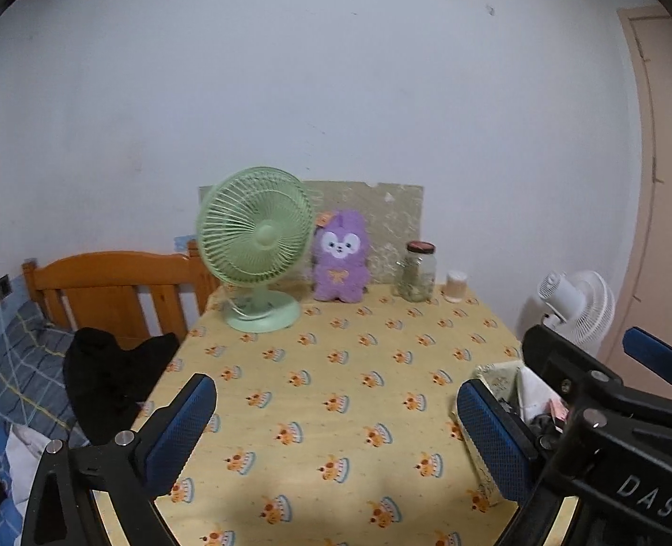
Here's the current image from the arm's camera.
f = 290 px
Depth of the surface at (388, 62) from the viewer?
60.7cm

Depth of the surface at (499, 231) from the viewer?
78.1cm

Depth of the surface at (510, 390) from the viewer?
33.1cm

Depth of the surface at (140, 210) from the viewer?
69.7cm

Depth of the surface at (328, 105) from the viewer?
64.7cm

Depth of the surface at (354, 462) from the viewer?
29.9cm

